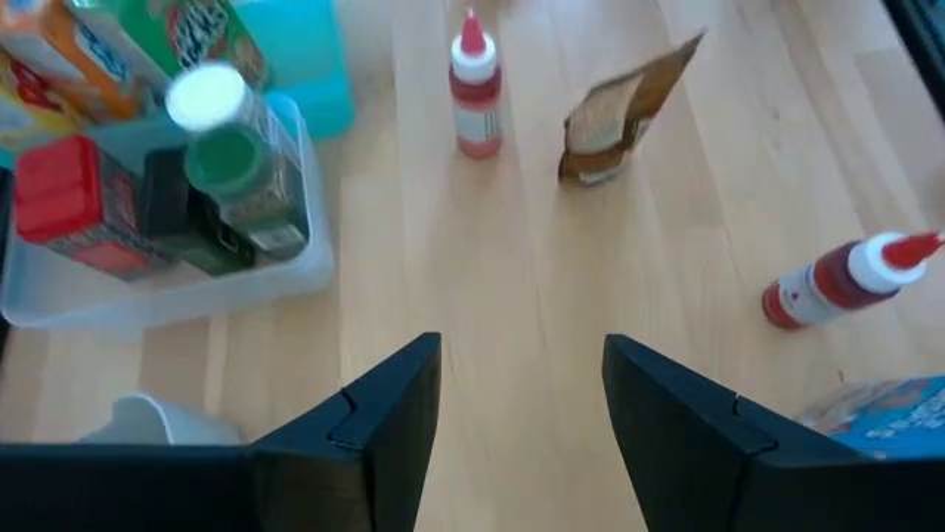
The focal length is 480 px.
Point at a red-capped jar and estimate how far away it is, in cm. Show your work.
Location: (74, 189)
Edge pixels: (50, 143), (104, 271)
Apparent size = sqrt((104 - 50)^2 + (271 - 143)^2) = 139 px
Physical size ≈ 8.4 cm
Distance = focal length * physical size / apparent size = 480 * 8.4 / 139 = 29.0 cm
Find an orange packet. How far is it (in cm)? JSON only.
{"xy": [47, 39], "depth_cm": 27.7}
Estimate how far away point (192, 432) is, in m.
0.255
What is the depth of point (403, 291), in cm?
33.9
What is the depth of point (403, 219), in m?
0.358
